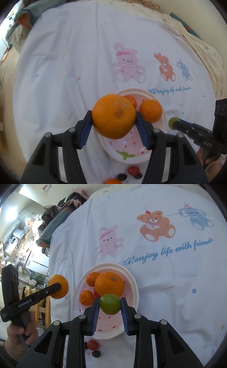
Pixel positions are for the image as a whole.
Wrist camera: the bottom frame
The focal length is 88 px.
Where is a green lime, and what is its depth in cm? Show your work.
Position in the image: (110, 304)
Opposite edges: (110, 293), (110, 315)
Apparent size = 315 − 293 = 22 px
True size ≈ 3.0 cm
Depth = focal length × true size ÷ apparent size = 88 × 3.0 ÷ 22 = 12.0 cm
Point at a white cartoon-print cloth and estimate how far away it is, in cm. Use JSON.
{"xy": [170, 269], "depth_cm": 14.7}
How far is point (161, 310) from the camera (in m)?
0.136
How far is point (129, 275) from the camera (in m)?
0.184
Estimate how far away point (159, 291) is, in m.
0.149
